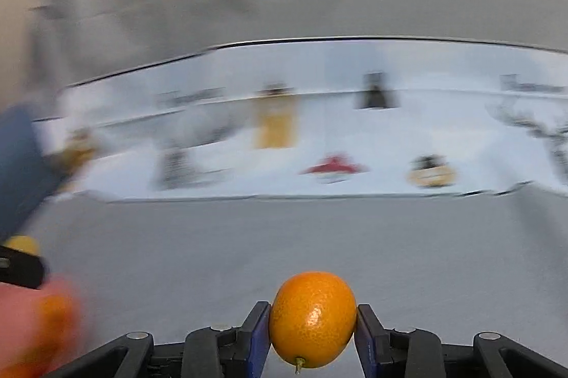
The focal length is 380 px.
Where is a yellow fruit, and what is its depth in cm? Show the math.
Pixel: (313, 317)
Edge pixels: (302, 273), (322, 365)
Size in the image = √((322 - 302)² + (365 - 273)²) = 94 px
Physical size ≈ 3.4 cm
Depth = focal length × physical size / size in the image = 380 × 3.4 / 94 = 13.7 cm
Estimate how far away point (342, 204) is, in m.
0.474
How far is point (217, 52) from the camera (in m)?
0.555
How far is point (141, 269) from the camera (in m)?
0.397
